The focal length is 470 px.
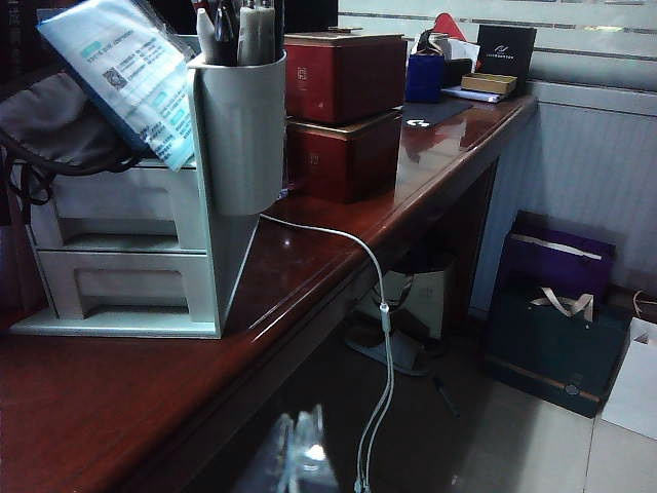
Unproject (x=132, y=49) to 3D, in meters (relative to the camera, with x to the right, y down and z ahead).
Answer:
(-0.122, -0.118, 0.284)

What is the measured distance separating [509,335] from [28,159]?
1.233 m

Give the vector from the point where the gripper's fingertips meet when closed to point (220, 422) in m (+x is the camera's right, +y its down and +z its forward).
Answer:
(-0.069, 0.084, 0.225)

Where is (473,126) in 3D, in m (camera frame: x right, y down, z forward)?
(0.272, -0.231, 0.915)

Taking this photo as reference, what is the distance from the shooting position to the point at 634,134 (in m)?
1.129

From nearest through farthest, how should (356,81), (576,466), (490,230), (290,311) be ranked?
(290,311), (356,81), (576,466), (490,230)

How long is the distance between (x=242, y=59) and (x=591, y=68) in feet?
3.749

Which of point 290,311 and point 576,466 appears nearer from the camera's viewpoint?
point 290,311

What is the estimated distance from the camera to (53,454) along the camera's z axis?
0.263 m

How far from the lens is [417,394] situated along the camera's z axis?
1.277 metres

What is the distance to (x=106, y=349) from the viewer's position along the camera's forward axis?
338 mm

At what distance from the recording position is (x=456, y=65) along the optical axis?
1153mm

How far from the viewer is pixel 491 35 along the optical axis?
3.887 feet

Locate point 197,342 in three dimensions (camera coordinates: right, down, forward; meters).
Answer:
(-0.101, 0.072, 0.347)

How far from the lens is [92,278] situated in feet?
1.112

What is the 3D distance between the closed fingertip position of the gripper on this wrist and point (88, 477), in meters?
0.218

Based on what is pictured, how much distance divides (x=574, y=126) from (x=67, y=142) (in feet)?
3.984

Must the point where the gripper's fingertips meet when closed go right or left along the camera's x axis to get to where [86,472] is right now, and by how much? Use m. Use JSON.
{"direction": "left", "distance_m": 0.125}

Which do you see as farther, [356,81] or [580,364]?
[580,364]

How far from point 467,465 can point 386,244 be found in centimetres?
81.0

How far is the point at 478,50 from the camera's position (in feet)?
3.890

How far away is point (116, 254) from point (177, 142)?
98 mm

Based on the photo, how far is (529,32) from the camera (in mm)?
1150

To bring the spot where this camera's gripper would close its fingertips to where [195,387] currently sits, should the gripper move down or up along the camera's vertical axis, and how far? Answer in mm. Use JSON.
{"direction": "down", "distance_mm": 57}

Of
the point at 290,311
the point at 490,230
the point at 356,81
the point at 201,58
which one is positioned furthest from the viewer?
the point at 490,230

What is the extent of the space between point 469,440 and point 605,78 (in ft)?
3.078
